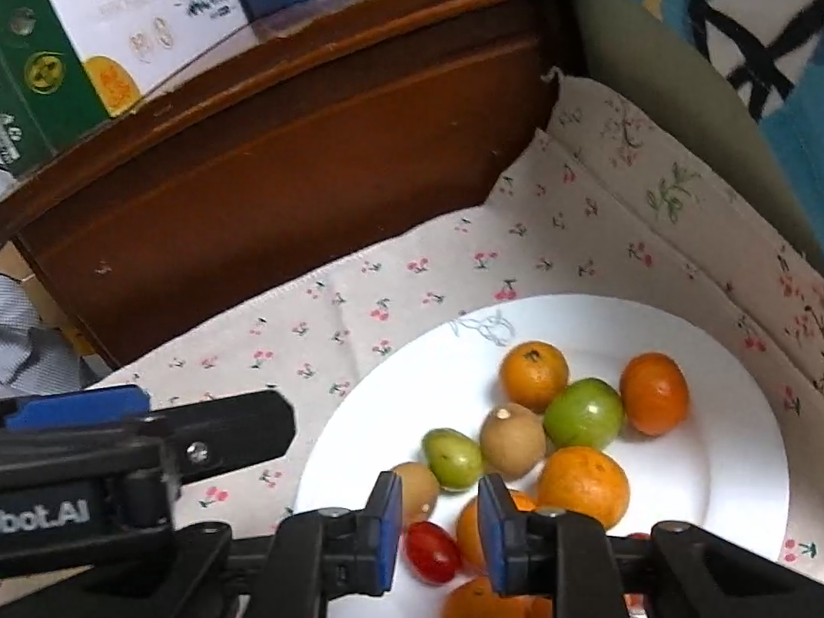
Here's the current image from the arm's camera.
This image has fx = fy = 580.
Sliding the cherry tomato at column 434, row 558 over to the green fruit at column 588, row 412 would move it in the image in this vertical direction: up.
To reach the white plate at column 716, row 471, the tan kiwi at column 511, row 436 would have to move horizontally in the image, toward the right.
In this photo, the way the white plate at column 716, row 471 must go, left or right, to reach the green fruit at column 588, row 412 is left.
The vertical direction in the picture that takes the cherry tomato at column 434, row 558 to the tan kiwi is up.
